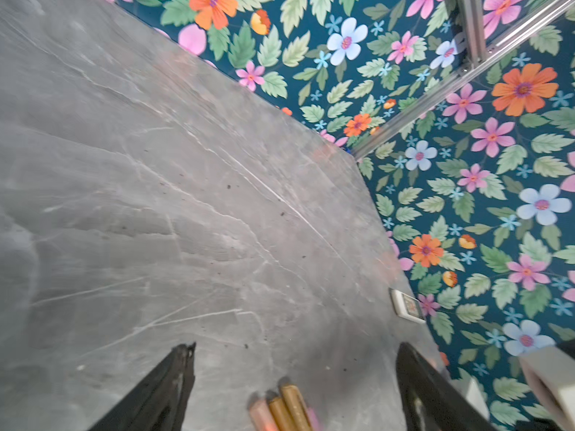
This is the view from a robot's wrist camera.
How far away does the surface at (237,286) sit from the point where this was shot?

Roughly 0.273 m from the viewpoint.

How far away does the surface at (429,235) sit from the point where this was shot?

Roughly 0.711 m from the viewpoint.

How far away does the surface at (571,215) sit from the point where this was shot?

Roughly 0.518 m from the viewpoint.

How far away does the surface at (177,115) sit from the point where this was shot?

Roughly 0.324 m from the viewpoint.

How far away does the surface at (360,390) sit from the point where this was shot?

Roughly 0.341 m from the viewpoint.

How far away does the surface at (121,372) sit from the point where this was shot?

Roughly 0.175 m from the viewpoint.

